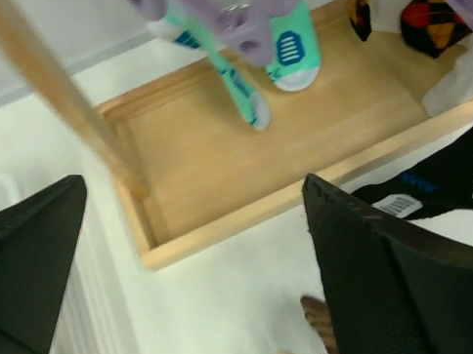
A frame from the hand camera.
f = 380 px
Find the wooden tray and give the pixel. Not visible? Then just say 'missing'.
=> 280,198
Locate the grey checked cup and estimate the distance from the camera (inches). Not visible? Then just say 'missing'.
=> missing
